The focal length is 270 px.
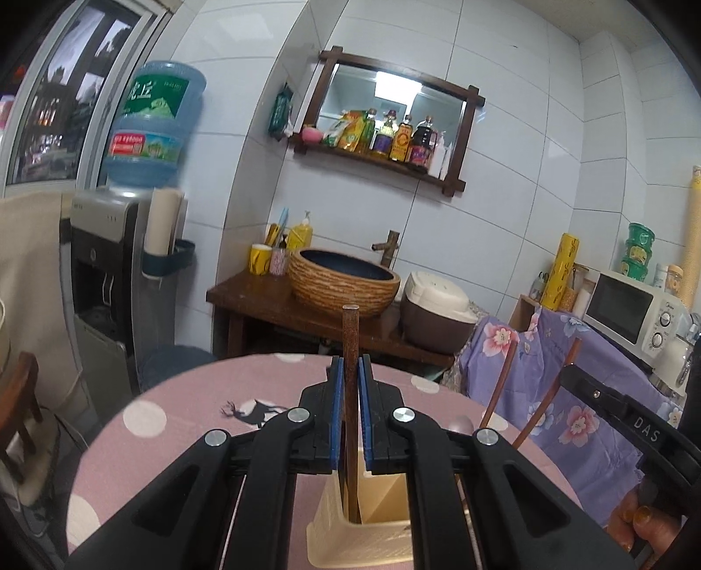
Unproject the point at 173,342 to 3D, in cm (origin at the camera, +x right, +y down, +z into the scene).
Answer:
(-68.8, 18.5, 86.6)

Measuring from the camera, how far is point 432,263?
1.17 metres

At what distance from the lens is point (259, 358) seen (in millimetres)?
509

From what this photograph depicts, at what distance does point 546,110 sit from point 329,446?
168.2 centimetres

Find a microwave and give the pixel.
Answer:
(631, 311)

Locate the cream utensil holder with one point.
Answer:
[364,526]

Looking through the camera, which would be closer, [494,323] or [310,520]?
[310,520]

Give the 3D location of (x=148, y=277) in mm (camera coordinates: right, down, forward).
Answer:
(-536, -46, 563)

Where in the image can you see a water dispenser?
(114, 272)

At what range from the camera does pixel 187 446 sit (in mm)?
263

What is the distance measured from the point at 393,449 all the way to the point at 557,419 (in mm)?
1009

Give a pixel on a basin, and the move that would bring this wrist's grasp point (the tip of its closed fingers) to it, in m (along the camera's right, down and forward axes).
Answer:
[344,280], offset (-0.019, -0.073, 0.619)

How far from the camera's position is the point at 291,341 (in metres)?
1.01

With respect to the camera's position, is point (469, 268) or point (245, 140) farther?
point (469, 268)

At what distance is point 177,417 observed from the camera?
0.980ft

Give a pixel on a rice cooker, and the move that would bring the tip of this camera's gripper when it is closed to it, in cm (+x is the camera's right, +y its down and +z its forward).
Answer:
(438, 311), offset (23.9, 1.1, 57.6)

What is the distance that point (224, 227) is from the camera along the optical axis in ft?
2.46

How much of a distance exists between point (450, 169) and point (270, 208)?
800 millimetres

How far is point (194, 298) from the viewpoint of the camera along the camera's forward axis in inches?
32.20

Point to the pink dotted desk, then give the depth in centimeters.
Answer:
[175,421], 29.1 centimeters

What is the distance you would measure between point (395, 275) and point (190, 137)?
34.40 inches

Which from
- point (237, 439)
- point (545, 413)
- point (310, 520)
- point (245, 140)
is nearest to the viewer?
point (237, 439)

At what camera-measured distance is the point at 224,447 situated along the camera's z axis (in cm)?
6.4
